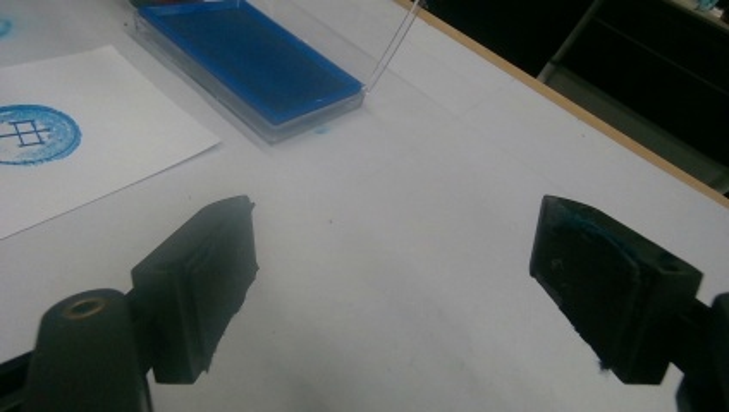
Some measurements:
Q: Report the depth value at the case located at (251,64). Reply in plain English.
A: Maybe 9.4 inches.
Q: camera to the spot at pixel (702,225) distance pls
Reply in plain English.
A: 12.2 inches or so.
Q: am i right that the spot at pixel (138,98) is further from camera than the spot at pixel (631,86)
A: No.
